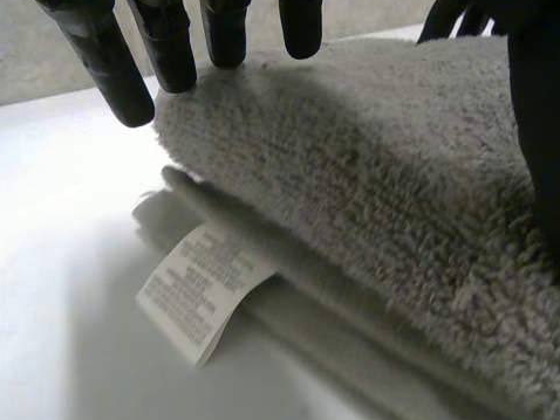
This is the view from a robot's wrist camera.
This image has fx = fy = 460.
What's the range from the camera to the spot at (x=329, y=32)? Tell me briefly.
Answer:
Close to 73.2 cm.
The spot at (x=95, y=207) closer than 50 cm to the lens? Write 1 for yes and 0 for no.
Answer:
1
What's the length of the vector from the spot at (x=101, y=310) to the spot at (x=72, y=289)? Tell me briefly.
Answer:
2.9 cm or so.
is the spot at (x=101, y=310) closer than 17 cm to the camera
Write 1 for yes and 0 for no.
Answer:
0
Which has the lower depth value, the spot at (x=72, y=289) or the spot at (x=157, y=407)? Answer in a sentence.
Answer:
The closer one is the spot at (x=157, y=407).
